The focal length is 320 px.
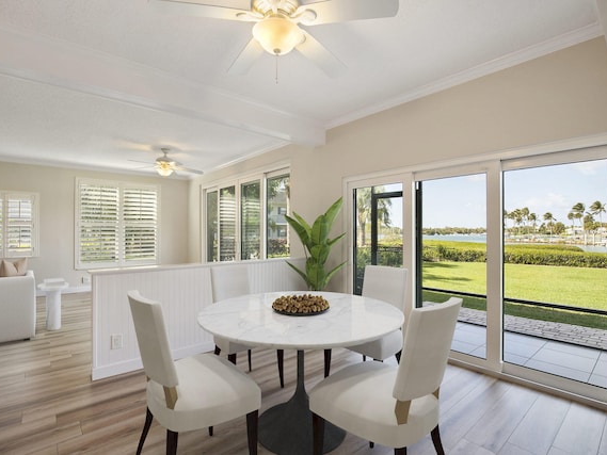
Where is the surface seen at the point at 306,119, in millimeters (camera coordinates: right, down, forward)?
(46, -1336, 3975)

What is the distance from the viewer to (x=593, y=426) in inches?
77.6

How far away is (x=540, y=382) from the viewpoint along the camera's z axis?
247 centimetres

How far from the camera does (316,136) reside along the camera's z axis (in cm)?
411

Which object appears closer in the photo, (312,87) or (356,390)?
(356,390)

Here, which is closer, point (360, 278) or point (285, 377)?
point (285, 377)

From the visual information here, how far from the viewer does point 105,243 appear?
6.94m

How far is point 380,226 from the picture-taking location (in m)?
3.67

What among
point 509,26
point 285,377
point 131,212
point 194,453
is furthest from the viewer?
point 131,212

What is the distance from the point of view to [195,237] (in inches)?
298

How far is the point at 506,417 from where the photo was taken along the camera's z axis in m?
2.10

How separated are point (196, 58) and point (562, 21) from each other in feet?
8.73

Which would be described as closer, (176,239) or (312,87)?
(312,87)

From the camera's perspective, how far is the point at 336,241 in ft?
12.5

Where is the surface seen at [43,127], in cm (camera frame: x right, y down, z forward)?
(-332, -128, 423)

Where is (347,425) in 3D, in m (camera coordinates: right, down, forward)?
(0.20, 0.89, 1.44)

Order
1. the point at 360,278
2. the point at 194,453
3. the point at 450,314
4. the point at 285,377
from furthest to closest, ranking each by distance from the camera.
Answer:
the point at 360,278
the point at 285,377
the point at 194,453
the point at 450,314

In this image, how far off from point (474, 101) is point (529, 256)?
1.42 m

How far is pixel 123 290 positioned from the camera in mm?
2980

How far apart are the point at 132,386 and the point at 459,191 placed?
3.35 metres

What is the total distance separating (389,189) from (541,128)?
1.48m

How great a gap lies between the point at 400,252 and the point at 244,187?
137 inches

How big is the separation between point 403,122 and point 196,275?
2.70 metres
